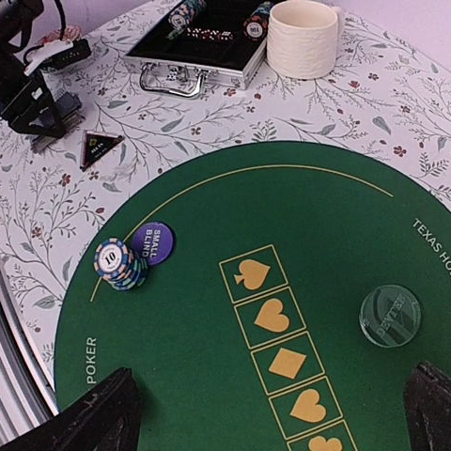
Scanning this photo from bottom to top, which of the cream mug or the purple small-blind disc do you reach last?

the cream mug

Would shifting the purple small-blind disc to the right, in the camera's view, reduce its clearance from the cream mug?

yes

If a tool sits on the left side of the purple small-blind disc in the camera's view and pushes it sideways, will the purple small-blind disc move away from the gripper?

no

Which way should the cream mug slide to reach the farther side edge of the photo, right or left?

left

